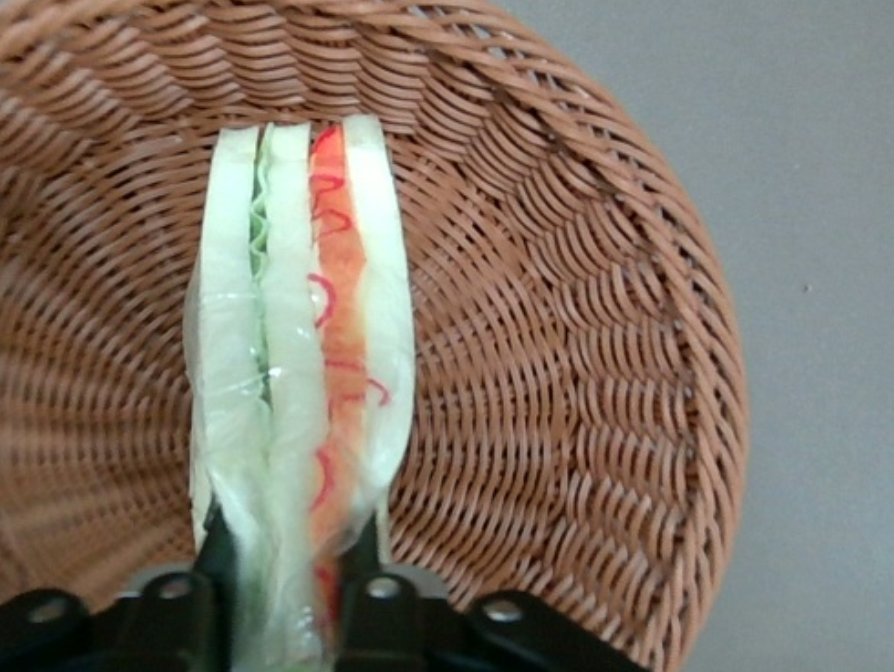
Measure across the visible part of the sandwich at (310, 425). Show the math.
Actual size ≈ 4.6 cm
Opposite edges: (191, 430), (410, 422)
Size in the image = sqrt((410 - 191)^2 + (430 - 422)^2) = 219 px
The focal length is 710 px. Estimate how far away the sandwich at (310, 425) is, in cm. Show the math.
Distance from the camera = focal length * actual size / size in the image = 710 * 4.6 / 219 = 14.9 cm
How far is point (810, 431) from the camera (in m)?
0.269
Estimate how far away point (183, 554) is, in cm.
26.0
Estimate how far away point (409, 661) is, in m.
0.092
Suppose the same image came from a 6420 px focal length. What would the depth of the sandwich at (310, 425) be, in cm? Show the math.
Distance from the camera = focal length * actual size / size in the image = 6420 * 4.6 / 219 = 134.8 cm
